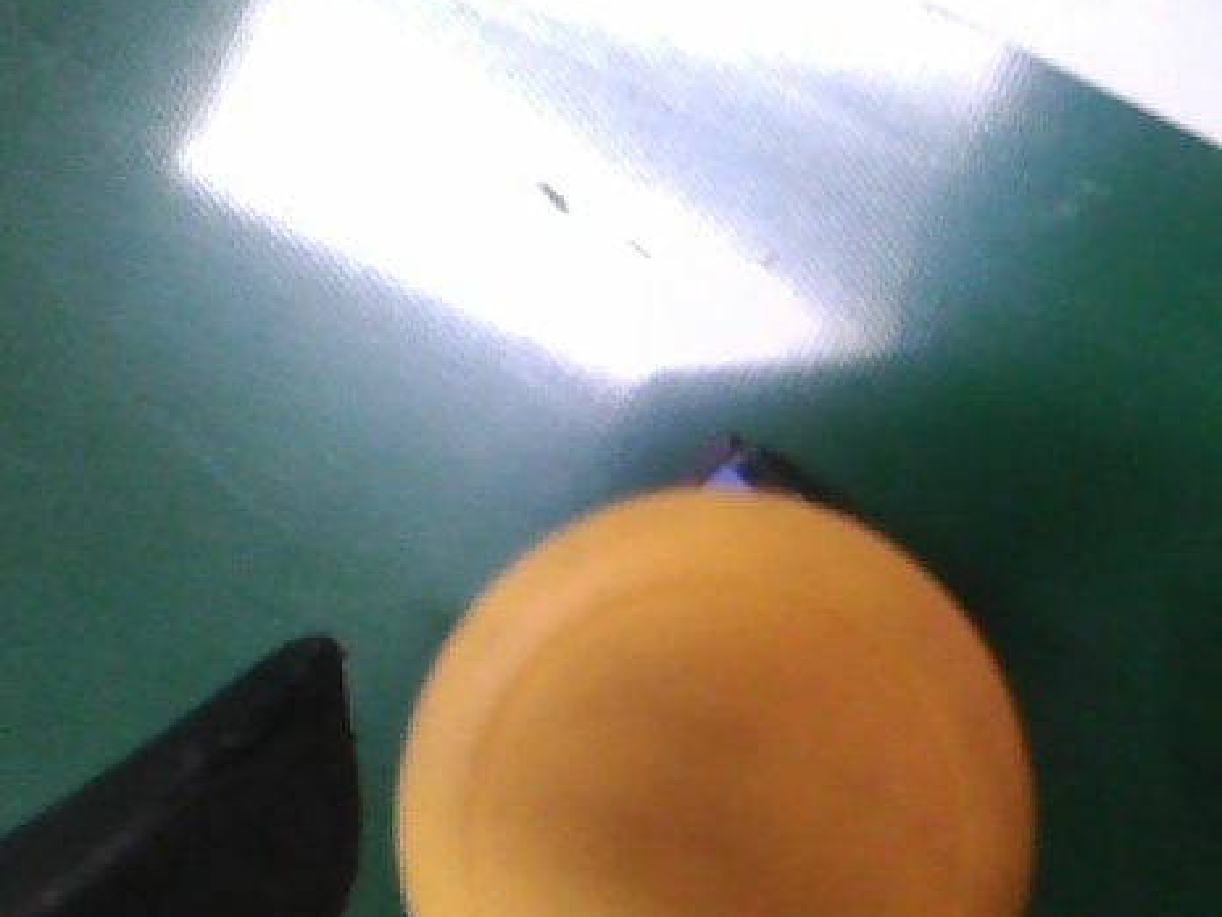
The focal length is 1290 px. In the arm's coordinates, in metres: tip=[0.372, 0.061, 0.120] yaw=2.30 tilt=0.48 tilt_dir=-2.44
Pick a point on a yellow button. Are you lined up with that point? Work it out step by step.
Yellow button: pixel (715, 765)
Spot straight below the gripper: (826, 731)
Gap right in the image ≈ -0.009 m
Gap up in the image ≈ 0.001 m
Image right, in the arm's axes = (cos(yaw), sin(yaw)) = (cos(2.30), sin(2.30)) = (-0.666, 0.746)
Image up, in the arm's axes = (-sin(yaw), cos(yaw)) = (-0.746, -0.666)
Move = gap right × image right + gap up × image up = -0.009 × (-0.666, 0.746) + 0.001 × (-0.746, -0.666) = (0.005, -0.007) m
Target = tip + move = (0.372, 0.061) + (0.005, -0.007) = (0.377, 0.054) m
Length of the move = √(0.005² + (-0.007)²) = 0.009 m
Lined up (within 0.02 m)? 0.009 < 0.02, so yes
